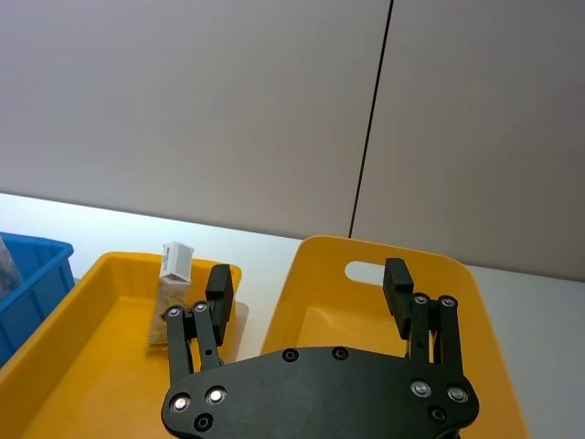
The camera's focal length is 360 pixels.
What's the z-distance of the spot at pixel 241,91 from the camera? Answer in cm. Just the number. 53
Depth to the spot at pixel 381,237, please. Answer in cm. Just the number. 63
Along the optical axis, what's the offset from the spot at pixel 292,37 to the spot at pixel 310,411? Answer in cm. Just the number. -37
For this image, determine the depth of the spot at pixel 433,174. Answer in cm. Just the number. 54
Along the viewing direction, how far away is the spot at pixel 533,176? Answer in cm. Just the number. 51
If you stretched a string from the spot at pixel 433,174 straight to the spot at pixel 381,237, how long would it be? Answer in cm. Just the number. 14
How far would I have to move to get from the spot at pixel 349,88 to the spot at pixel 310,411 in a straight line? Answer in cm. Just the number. 47
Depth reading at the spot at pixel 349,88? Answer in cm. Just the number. 50
